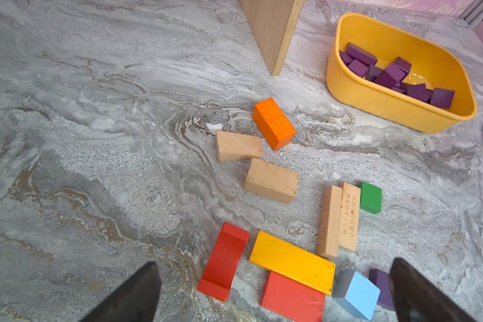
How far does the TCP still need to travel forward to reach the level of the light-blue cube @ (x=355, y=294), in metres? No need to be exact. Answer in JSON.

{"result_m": 0.08}

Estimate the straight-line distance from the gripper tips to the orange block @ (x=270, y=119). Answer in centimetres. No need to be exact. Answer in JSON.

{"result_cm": 23}

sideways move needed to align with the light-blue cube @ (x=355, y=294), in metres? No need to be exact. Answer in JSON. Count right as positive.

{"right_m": 0.08}

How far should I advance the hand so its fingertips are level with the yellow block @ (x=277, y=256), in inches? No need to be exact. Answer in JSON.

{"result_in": 4}

